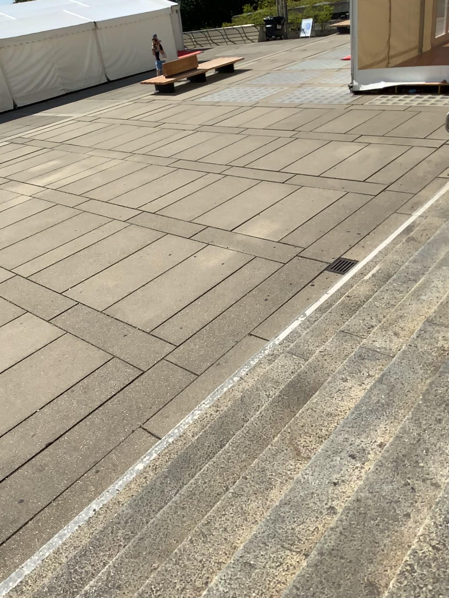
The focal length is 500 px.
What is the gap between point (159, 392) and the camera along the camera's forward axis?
3912 millimetres

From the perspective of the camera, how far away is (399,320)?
3354 millimetres

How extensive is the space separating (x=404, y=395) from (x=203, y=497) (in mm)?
1135

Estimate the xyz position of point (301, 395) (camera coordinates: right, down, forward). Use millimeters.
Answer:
(485, 635, 3074)

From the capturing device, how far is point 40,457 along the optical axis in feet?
11.4

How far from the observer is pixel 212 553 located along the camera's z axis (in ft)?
6.91

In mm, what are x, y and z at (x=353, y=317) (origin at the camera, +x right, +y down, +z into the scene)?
(986, 192, 3771)

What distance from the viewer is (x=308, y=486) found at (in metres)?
2.19

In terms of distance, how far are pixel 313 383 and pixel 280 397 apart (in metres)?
0.23

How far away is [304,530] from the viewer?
198 centimetres

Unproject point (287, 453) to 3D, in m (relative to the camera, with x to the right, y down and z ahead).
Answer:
(0.33, 0.83, 2.55)

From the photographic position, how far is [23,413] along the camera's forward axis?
389cm

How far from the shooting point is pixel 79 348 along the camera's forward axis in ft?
15.0

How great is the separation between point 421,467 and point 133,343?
3073 mm

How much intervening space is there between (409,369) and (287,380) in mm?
914

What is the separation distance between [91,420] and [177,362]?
867mm

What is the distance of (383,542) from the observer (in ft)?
5.81

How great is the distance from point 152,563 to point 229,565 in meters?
0.48
